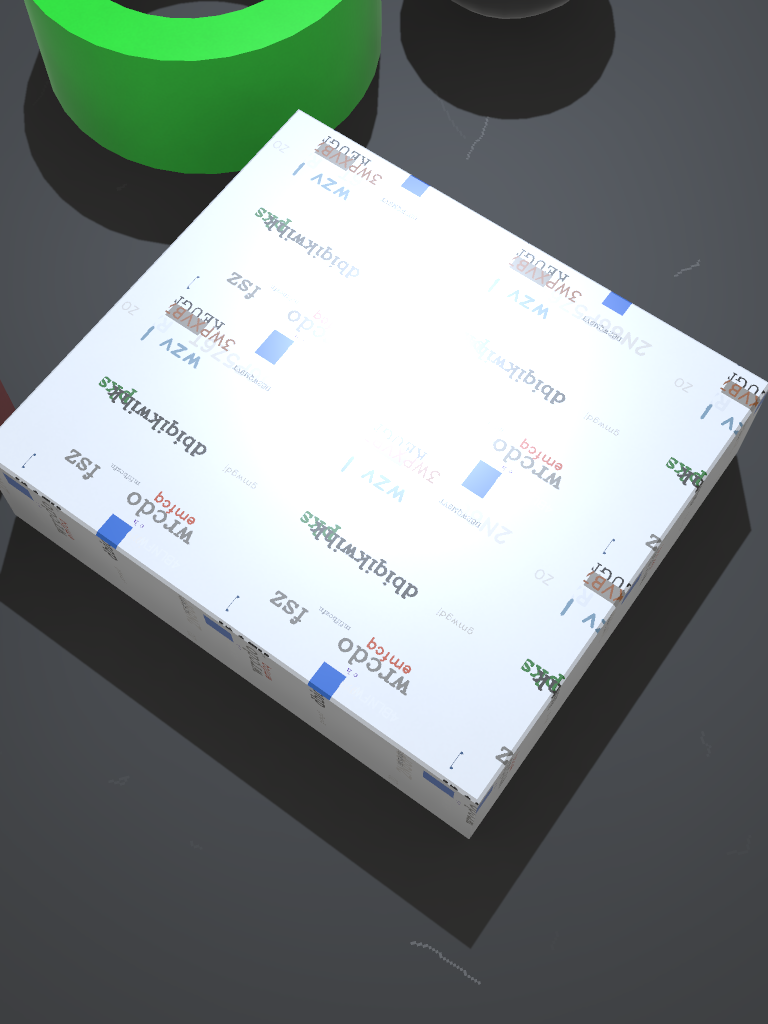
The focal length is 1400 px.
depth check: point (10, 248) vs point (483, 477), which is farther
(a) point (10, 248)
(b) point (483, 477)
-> (a) point (10, 248)
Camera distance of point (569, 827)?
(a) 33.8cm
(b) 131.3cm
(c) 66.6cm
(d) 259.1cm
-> (a) 33.8cm
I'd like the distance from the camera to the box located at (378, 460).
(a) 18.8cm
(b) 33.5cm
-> (b) 33.5cm
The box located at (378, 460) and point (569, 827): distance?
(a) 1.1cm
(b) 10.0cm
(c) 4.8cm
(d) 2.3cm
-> (b) 10.0cm
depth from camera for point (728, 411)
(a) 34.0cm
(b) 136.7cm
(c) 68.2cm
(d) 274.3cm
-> (a) 34.0cm
